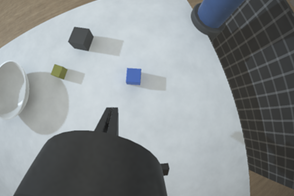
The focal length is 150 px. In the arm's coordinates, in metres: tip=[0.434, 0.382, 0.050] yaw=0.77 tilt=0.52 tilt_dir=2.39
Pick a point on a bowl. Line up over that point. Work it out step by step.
Bowl: at (9, 90)
Where the gripper would land: (122, 110)
Offset right in the image ≈ -0.295 m
Offset up in the image ≈ 0.039 m
Image right, in the arm's axes = (cos(yaw), sin(yaw)) = (cos(0.77), sin(0.77)) = (0.718, 0.696)
Image up, in the arm's axes = (-sin(yaw), cos(yaw)) = (-0.696, 0.718)
Move = offset right · image right + offset up · image up = -0.295 · (0.718, 0.696) + 0.039 · (-0.696, 0.718) = (-0.239, -0.177) m
Goal = tip + move = (0.434, 0.382) + (-0.239, -0.177) = (0.195, 0.205) m
Distance to move = √((-0.239)² + (-0.177)²) = 0.297 m
Lined up to begin with (within 0.02 m)? 0.297 ≥ 0.02, so no
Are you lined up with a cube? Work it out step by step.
Cube: at (133, 76)
Where the gripper would land: (122, 110)
Offset right in the image ≈ 0.024 m
Offset up in the image ≈ 0.060 m
Image right, in the arm's axes = (cos(yaw), sin(yaw)) = (cos(0.77), sin(0.77)) = (0.718, 0.696)
Image up, in the arm's axes = (-sin(yaw), cos(yaw)) = (-0.696, 0.718)
Move = offset right · image right + offset up · image up = 0.024 · (0.718, 0.696) + 0.060 · (-0.696, 0.718) = (-0.025, 0.060) m
Goal = tip + move = (0.434, 0.382) + (-0.025, 0.060) = (0.409, 0.442) m
Distance to move = √((-0.025)² + 0.060²) = 0.065 m
Lined up (within 0.02 m)? 0.065 ≥ 0.02, so no
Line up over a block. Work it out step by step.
Block: at (81, 39)
Where the gripper would land: (122, 110)
Offset right in the image ≈ -0.078 m
Offset up in the image ≈ 0.137 m
Image right, in the arm's axes = (cos(yaw), sin(yaw)) = (cos(0.77), sin(0.77)) = (0.718, 0.696)
Image up, in the arm's axes = (-sin(yaw), cos(yaw)) = (-0.696, 0.718)
Move = offset right · image right + offset up · image up = -0.078 · (0.718, 0.696) + 0.137 · (-0.696, 0.718) = (-0.151, 0.044) m
Goal = tip + move = (0.434, 0.382) + (-0.151, 0.044) = (0.283, 0.426) m
Distance to move = √((-0.151)² + 0.044²) = 0.157 m
Lined up to begin with (within 0.02 m)? 0.157 ≥ 0.02, so no
